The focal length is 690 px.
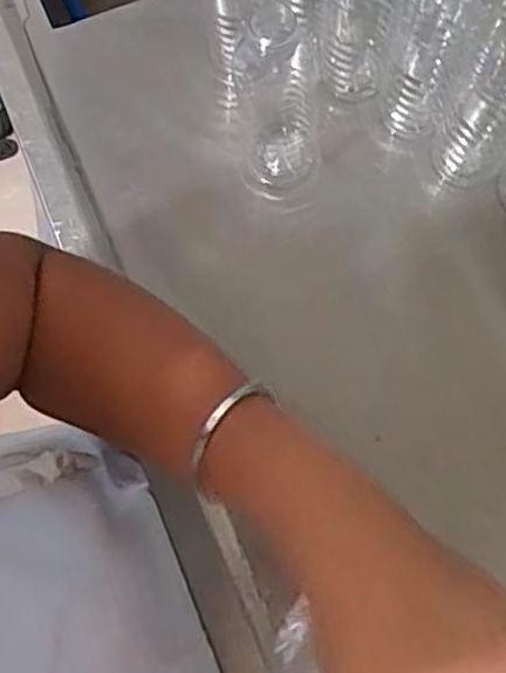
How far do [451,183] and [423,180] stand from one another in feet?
0.073

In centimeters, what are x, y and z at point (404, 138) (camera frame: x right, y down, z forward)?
(12.4, -16.3, 54.3)

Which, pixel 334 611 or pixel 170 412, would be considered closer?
pixel 334 611

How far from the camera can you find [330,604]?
292mm

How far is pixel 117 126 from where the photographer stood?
1.791ft

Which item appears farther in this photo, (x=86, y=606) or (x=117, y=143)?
(x=117, y=143)

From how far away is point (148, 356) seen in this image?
0.343 metres

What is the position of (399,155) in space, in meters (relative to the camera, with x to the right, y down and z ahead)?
(0.120, -0.148, 0.543)

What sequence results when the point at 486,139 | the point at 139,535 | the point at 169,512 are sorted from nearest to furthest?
1. the point at 139,535
2. the point at 169,512
3. the point at 486,139

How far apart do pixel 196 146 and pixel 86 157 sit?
88 mm

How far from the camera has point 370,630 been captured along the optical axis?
0.286m

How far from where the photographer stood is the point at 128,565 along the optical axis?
34.7cm

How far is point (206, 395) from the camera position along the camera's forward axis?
1.069 ft

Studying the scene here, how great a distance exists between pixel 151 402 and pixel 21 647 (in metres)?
0.114

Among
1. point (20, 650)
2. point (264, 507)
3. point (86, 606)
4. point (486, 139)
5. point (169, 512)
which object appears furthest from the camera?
point (486, 139)

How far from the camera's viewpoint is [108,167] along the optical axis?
0.538m

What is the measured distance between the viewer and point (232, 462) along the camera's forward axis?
1.027ft

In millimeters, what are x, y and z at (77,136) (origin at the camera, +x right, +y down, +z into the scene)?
(-141, -162, 542)

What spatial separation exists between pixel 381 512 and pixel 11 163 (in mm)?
1447

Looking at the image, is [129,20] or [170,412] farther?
[129,20]

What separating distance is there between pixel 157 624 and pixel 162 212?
0.942 feet

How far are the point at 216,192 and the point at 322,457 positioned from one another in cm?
27.2

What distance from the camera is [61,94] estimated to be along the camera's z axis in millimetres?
554
